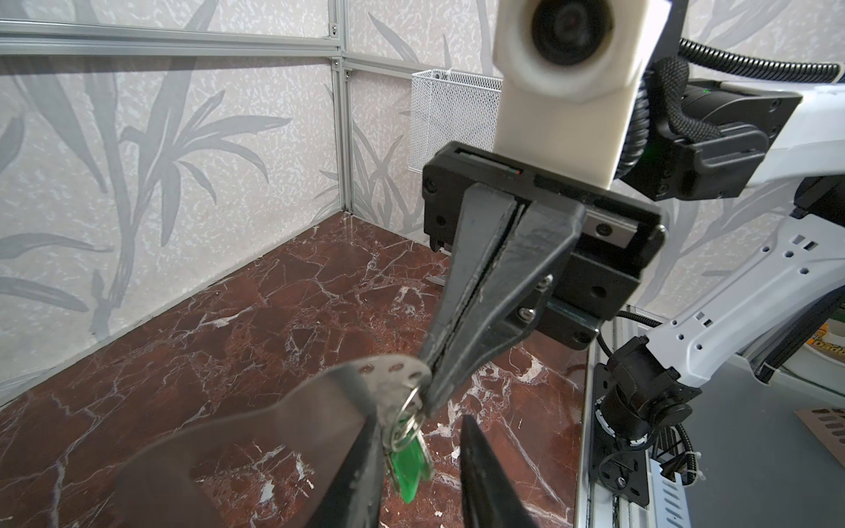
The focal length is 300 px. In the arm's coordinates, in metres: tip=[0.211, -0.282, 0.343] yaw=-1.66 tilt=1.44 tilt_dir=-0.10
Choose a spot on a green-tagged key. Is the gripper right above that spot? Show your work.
Green-tagged key: pixel (409, 461)
Where the gripper would land: (418, 434)
Error right in the picture: about -0.002 m
Error up in the picture: about 0.000 m
Picture right, in the arm's axes = (cos(yaw), sin(yaw)) = (cos(-1.66), sin(-1.66)) = (-0.089, -0.996)
Picture up, in the arm's axes = (-sin(yaw), cos(yaw)) = (0.996, -0.089)
Move = error right * picture right + error up * picture up = -0.002 * (-0.089, -0.996) + 0.000 * (0.996, -0.089) = (0.000, 0.002) m
New position = tip + move = (0.211, -0.282) + (0.000, 0.002) = (0.211, -0.280) m
Length of the move = sqrt(0.000^2 + 0.002^2) = 0.002 m
Lined up (within 0.02 m)? 0.002 < 0.02, so yes
